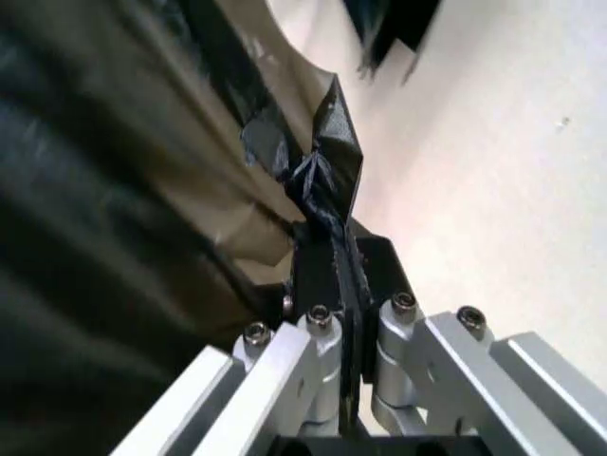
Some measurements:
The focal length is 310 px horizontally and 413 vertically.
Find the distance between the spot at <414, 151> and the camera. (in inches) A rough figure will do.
13 inches.
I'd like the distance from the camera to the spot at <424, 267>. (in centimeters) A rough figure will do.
35 centimeters.
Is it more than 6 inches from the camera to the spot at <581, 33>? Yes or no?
Yes.
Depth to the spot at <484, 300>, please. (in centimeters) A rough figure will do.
31 centimeters.
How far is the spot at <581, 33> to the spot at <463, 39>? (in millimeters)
84 millimeters.
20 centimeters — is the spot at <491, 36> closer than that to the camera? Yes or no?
No.
